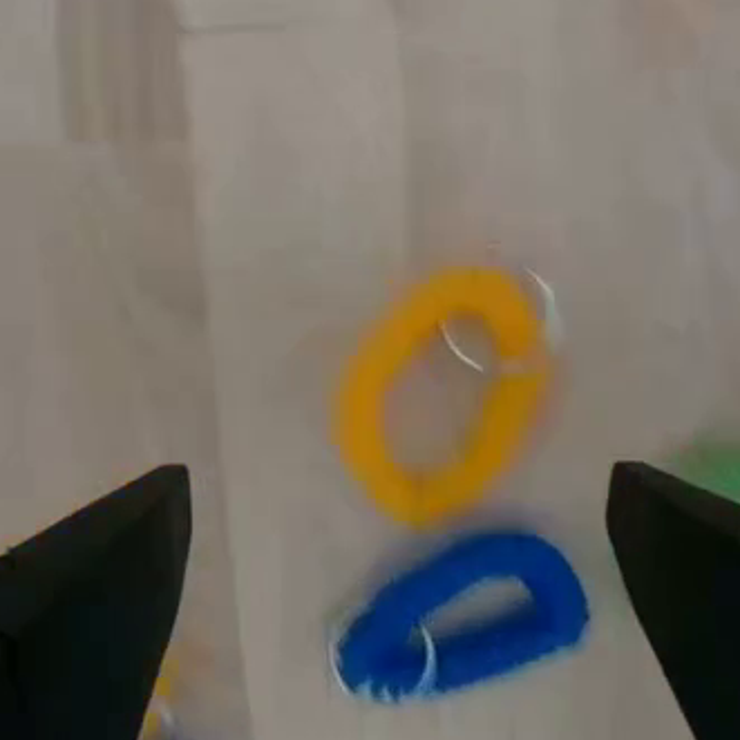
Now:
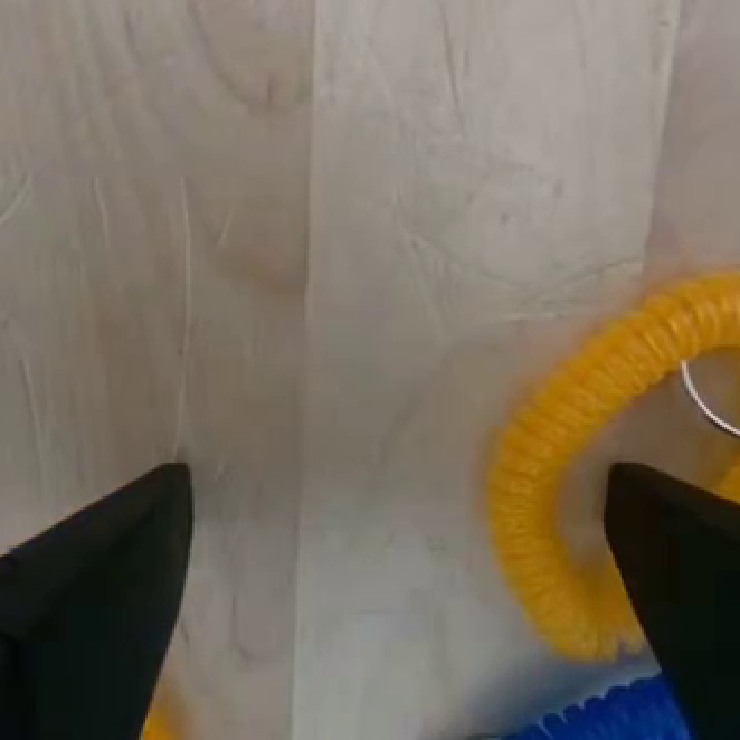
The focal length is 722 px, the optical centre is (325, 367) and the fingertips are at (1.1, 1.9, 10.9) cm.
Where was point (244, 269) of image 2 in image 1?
[173, 300]
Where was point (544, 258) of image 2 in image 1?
[348, 271]
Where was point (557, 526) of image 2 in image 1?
[385, 443]
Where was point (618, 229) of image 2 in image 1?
[389, 247]
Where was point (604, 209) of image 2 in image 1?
[379, 237]
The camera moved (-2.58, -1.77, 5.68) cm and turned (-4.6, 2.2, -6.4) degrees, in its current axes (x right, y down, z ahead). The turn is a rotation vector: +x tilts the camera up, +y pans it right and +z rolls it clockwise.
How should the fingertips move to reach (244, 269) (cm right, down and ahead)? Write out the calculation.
Same point in image 1: (173, 300)
Lens distortion: small
With the camera's turn undone = (173, 300) rotated by (4.6, -2.2, 6.4) degrees = (154, 222)
Shift in x = 154 - 244 = -90 px
Pixels from centre = 154 - 325 = -171 px
Depth = (focal length * move right - pixels from centre * move ahead) / shift = (722 * (-2.58) - (-171) * 5.68) / (-90) = (-1862.76 - (-971.28)) / (-90) = -891.48 / (-90) = 9.9 cm
Right of the camera = (x - centre x) * depth / focal length = (244 - 325) * 9.9 / 722 = -1.1 cm
Down from the camera = (y - centre y) * depth / focal length = (269 - 367) * 9.9 / 722 = -1.3 cm
From the fingertips = (right, down, depth) - fingertips = (-1.1, -1.3, 9.9) - (1.1, 1.9, 10.9) = (-2.2, -3.2, -1.0) cm
Would closing now pinch that exact spot? no
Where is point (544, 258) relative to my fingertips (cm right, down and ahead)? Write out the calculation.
Same point in image 1: (348, 271)
Lens distortion: small
With the camera's turn undone = (348, 271) rotated by (4.6, -2.2, 6.4) degrees = (334, 213)
Shift in x = 334 - 544 = -210 px
Pixels from centre = 334 - 325 = 9 px
Depth = (focal length * move right - pixels from centre * move ahead) / shift = (722 * (-2.58) - 9 * 5.68) / (-210) = (-1862.76 - 51.12) / (-210) = -1913.88 / (-210) = 9.1 cm
Right of the camera = (x - centre x) * depth / focal length = (544 - 325) * 9.1 / 722 = 2.8 cm
Down from the camera = (y - centre y) * depth / focal length = (258 - 367) * 9.1 / 722 = -1.4 cm
From the fingertips = (right, down, depth) - fingertips = (2.8, -1.4, 9.1) - (1.1, 1.9, 10.9) = (1.7, -3.3, -1.8) cm
Would closing now pinch that exact spot? no
